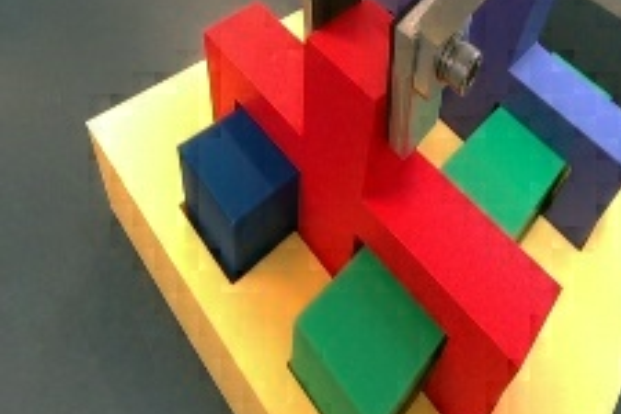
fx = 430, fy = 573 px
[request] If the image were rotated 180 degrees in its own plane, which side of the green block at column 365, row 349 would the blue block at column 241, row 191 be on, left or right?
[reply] Right.
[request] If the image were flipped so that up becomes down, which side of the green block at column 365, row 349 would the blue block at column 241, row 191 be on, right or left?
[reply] Left.
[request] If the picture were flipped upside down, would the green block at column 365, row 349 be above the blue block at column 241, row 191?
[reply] Yes.
